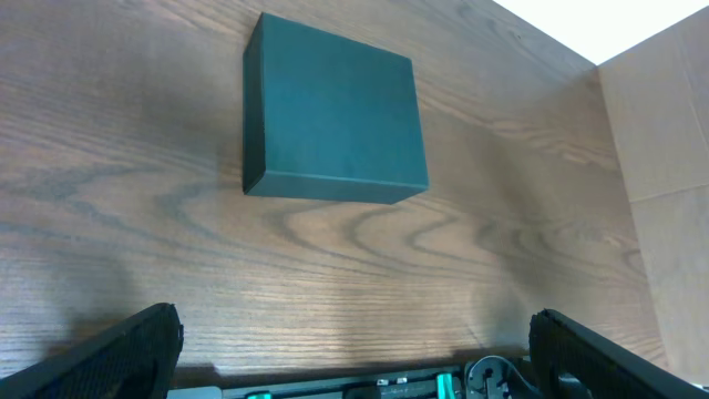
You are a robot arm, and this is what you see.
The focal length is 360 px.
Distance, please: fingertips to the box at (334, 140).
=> Distance is 301 mm.
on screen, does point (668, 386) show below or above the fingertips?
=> Point (668, 386) appears below the fingertips in the photo.
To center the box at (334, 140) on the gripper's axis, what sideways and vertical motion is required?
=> It's 25 mm to the left and 37 mm down.
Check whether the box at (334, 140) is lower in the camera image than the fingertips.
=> No.
